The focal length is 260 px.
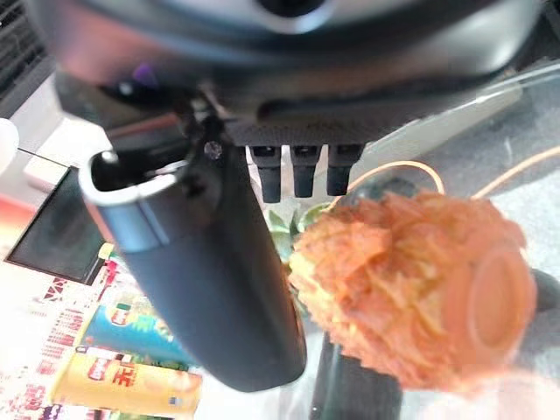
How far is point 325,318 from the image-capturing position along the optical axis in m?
0.12

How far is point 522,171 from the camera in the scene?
0.580ft

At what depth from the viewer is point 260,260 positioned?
7.5 centimetres

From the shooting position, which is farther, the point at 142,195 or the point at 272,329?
the point at 272,329

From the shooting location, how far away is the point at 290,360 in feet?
0.32

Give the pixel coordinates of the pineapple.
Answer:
[410, 289]

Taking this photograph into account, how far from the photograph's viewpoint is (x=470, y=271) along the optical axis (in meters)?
0.10

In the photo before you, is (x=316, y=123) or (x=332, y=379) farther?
(x=332, y=379)

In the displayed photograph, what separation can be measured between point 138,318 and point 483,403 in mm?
440

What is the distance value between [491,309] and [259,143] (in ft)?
0.38

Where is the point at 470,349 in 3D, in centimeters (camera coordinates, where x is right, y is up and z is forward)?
(7.5, -5.1, 10.4)

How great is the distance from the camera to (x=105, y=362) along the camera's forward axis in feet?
1.22

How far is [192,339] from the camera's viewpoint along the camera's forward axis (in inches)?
3.01

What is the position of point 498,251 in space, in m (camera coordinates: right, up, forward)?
(0.091, -0.014, 0.110)

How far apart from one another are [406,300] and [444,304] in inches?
0.55

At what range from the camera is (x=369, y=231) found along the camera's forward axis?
111 millimetres

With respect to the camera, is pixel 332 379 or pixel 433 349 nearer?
pixel 433 349

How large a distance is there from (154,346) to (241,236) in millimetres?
430
